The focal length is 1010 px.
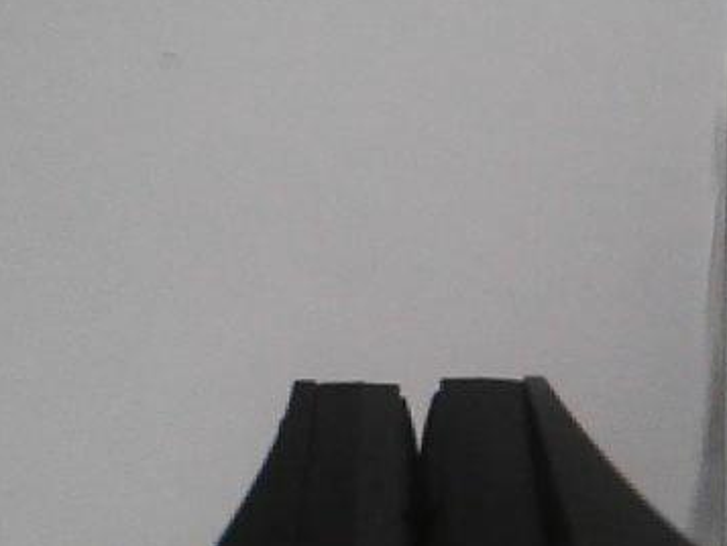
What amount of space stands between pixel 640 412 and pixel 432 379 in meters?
0.157

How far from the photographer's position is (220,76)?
28.75 inches

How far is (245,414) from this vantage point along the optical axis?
2.508 feet

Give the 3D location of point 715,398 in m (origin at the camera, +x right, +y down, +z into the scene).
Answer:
(0.264, 0.094, 0.755)

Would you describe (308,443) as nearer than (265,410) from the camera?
Yes

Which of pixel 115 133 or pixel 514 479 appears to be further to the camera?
pixel 115 133

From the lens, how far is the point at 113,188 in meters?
0.743

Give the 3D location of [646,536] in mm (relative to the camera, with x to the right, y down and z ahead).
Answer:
(23, 22, 84)

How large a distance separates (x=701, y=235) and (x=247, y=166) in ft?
1.109

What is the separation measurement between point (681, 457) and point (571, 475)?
0.716m

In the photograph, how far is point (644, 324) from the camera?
0.749 meters

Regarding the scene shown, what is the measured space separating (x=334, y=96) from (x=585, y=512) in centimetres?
66.1

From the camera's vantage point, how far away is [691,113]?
0.726m

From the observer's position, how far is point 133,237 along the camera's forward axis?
0.747 metres

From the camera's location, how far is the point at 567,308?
0.748 m

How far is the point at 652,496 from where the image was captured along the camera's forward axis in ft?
2.525

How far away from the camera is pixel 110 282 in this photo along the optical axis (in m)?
0.752

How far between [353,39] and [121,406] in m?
0.317

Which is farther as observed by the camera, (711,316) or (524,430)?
(711,316)

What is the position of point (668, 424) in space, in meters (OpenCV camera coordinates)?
(0.230, 0.114, 0.760)

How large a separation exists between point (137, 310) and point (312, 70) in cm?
21.7
